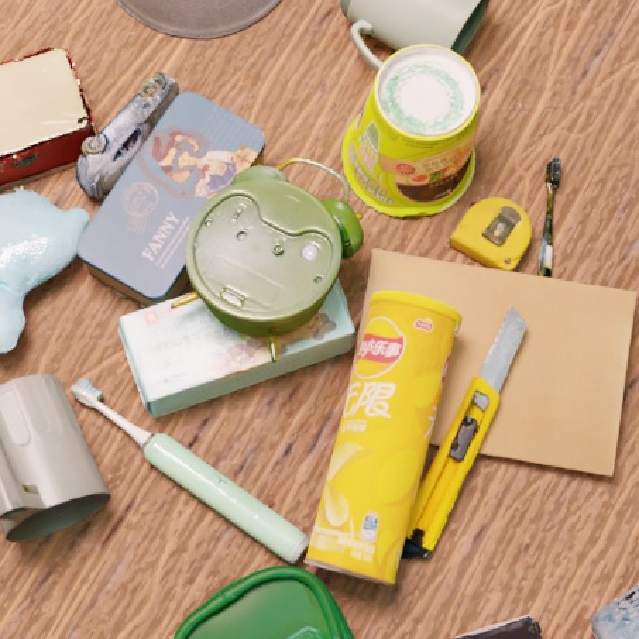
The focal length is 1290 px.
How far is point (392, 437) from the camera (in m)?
0.94
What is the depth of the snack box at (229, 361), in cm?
101.5
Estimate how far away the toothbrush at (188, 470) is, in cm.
99.8
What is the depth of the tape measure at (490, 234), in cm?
104.8
